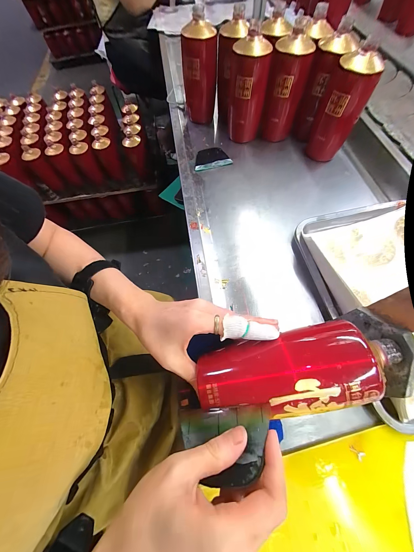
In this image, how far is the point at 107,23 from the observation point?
95.5cm

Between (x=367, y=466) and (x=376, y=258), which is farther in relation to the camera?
(x=376, y=258)

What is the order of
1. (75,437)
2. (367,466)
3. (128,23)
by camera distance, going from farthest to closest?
(128,23) → (367,466) → (75,437)

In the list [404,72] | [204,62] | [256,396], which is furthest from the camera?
[404,72]

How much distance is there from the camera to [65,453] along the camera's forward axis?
15.8 centimetres

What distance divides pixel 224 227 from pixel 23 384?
0.385 m

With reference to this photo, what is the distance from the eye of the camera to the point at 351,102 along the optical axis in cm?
43.2

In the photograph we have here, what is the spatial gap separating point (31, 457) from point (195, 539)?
11.4 centimetres

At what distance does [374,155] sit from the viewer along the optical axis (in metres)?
0.549

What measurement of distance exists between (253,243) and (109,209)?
0.954 meters

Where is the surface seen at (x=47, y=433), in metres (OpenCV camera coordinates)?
(-0.105, 0.104, 0.142)

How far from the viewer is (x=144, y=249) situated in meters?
1.251

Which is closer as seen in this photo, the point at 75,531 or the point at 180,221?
the point at 75,531

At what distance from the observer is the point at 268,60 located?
1.485 feet

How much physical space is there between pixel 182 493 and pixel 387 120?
857 mm

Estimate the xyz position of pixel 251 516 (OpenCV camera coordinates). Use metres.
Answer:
(0.029, 0.158, 0.141)

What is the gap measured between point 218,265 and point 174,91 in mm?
617

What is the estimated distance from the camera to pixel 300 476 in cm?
26.6

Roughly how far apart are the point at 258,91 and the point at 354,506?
77.2 cm

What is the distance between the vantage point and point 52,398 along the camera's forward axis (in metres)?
0.149

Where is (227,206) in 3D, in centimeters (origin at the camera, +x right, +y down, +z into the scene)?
(4.4, -15.1, 46.6)

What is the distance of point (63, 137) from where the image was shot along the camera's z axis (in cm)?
90.7

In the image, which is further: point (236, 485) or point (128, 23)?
point (128, 23)
